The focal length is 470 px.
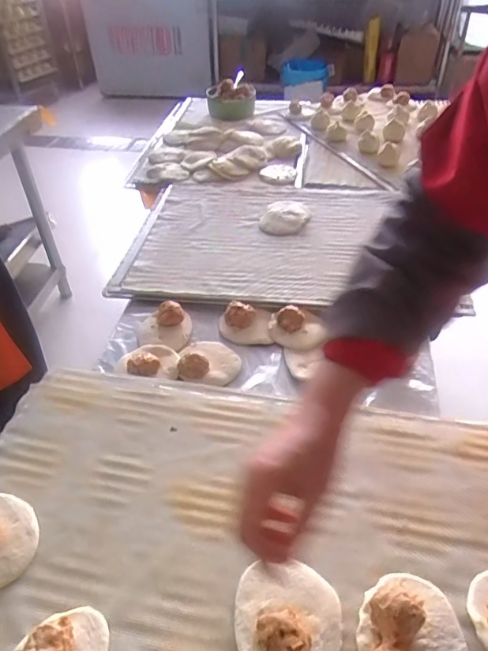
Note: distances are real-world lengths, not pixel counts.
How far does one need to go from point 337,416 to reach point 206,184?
0.812 m

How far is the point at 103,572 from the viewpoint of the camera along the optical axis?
43.7cm

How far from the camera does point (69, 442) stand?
549mm

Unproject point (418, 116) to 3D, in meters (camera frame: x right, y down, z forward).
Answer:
(0.478, -0.575, 1.296)

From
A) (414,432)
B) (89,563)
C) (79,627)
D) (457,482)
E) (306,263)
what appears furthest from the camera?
(306,263)

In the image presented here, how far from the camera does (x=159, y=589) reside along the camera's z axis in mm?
423

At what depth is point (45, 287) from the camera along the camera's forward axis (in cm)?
197.0

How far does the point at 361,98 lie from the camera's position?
1392 millimetres

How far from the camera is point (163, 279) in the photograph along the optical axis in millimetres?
833

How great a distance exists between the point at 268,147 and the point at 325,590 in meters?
1.064

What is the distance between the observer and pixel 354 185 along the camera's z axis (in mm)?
1067

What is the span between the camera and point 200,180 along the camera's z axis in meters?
1.102

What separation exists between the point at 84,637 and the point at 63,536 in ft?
0.326

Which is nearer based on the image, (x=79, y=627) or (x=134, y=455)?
(x=79, y=627)

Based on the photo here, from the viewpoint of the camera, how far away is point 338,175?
1.100 meters

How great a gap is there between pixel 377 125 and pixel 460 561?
1.146m

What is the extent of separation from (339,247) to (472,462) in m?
0.494

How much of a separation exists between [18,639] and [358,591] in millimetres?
293

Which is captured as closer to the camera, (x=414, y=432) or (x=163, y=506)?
(x=163, y=506)

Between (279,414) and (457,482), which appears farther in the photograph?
(279,414)

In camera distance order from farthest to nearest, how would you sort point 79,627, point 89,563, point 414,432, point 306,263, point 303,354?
point 306,263 → point 303,354 → point 414,432 → point 89,563 → point 79,627

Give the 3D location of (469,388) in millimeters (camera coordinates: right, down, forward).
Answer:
(921, 258, 1928)

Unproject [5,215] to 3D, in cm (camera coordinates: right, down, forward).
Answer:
(-97.1, -44.8, 193.1)
